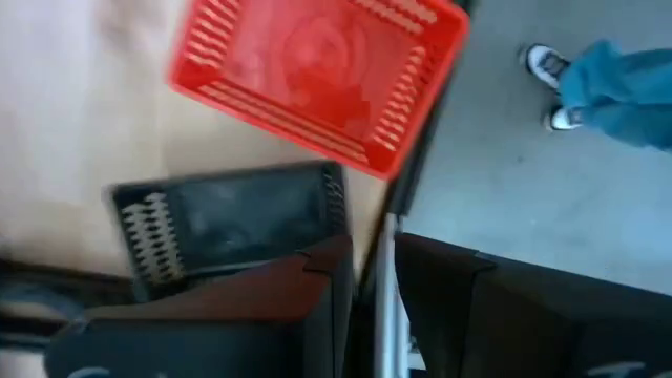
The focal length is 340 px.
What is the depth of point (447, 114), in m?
1.09
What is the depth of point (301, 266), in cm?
6.7
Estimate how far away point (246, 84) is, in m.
0.26
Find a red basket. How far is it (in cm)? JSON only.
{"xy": [322, 68], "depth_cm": 26.1}
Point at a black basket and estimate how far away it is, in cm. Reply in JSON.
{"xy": [208, 225], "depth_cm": 28.2}
